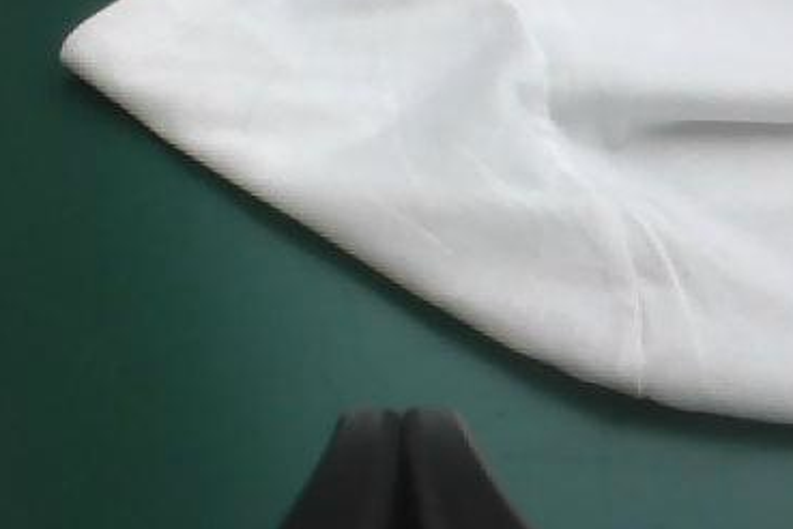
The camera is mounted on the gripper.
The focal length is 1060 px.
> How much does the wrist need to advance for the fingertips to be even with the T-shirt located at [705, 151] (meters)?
About 0.179 m
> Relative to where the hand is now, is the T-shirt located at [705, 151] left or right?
Right
